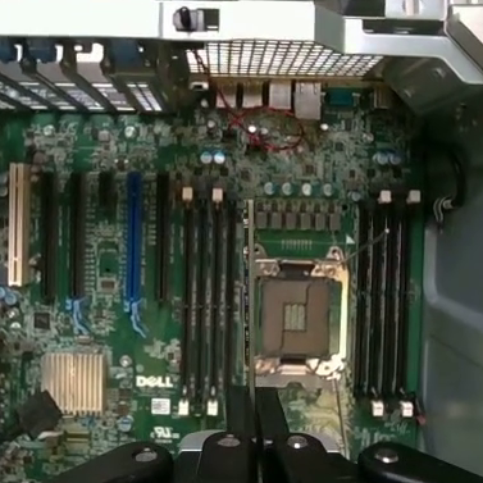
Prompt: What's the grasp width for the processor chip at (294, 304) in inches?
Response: Approximately 1.9 inches

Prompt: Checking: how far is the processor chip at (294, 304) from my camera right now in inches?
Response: Approximately 14.3 inches

